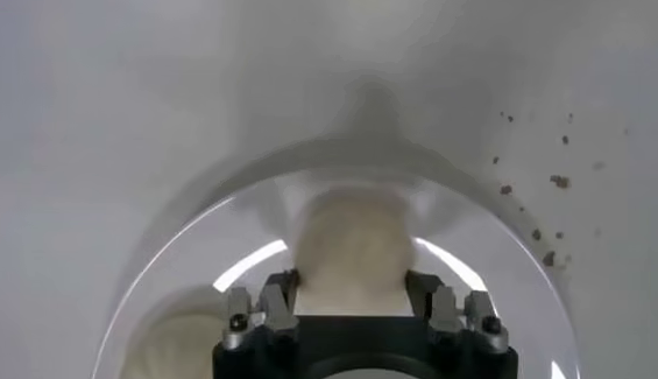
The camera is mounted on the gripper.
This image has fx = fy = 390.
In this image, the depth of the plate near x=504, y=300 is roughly 263 mm.
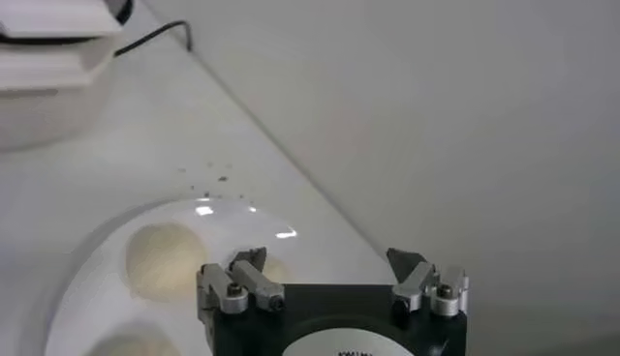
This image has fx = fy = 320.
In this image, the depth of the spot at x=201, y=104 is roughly 554 mm.
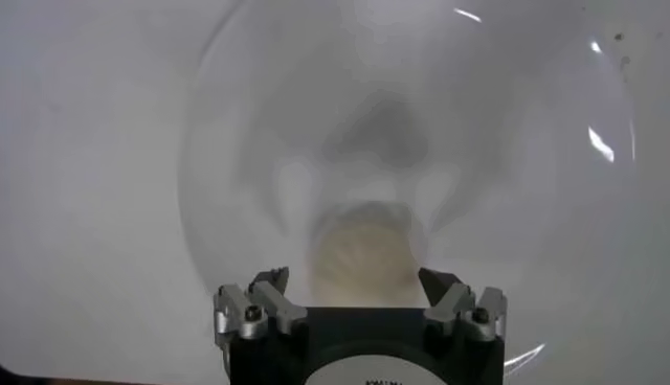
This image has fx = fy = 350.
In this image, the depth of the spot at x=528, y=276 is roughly 273 mm.
